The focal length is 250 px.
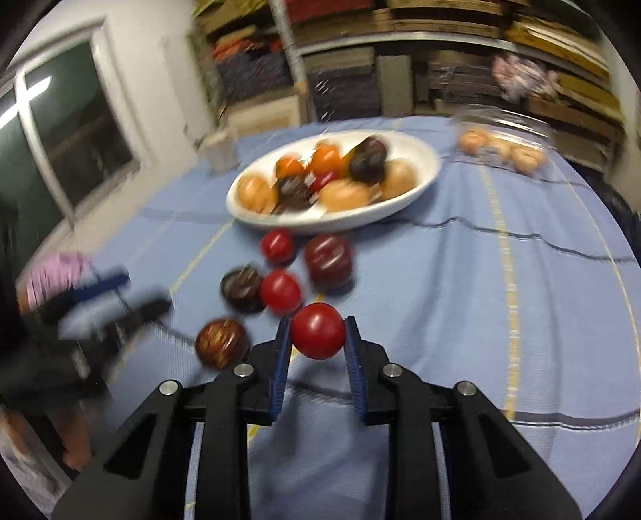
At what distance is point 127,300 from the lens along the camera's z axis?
9.42 inches

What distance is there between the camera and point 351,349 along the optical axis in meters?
0.093

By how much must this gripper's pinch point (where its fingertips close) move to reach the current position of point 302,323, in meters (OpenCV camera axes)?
(-0.008, -0.009, -0.018)

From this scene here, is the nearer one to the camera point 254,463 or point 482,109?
point 254,463

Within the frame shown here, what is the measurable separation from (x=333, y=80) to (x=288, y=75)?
0.969 feet

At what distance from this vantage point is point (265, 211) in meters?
0.237

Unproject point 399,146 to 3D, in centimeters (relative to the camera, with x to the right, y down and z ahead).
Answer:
(11.7, -16.5, 30.5)

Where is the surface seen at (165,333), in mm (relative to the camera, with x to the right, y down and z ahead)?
(-141, 65, 192)

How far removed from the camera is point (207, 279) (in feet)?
0.755

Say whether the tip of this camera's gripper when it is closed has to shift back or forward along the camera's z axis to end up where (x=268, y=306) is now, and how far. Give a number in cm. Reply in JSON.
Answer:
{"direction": "forward", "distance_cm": 3.8}

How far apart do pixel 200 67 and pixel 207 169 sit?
134.3 cm

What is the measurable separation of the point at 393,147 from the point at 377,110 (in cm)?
105.6

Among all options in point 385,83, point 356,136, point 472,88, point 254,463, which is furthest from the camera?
point 385,83

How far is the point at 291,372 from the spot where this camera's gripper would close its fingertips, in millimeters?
43

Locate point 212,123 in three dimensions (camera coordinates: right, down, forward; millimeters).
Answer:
(-713, -961, 1377)

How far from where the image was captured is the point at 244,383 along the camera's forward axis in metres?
0.069

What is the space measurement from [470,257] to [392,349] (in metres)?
0.105

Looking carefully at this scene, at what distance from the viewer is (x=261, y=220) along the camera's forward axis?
0.213 meters

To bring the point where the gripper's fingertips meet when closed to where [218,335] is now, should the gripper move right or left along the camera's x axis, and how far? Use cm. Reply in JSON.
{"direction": "left", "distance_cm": 6.7}

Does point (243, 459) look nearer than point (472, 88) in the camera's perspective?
Yes

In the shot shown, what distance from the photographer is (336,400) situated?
0.128 metres

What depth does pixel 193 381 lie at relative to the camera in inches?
5.99

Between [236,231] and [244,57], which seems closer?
[236,231]

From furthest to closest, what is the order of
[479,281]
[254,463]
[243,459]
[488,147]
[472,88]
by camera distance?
[472,88] → [488,147] → [479,281] → [254,463] → [243,459]

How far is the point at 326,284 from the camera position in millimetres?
168

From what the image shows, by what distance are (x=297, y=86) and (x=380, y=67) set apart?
460mm

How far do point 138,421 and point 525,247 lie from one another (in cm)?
27.7
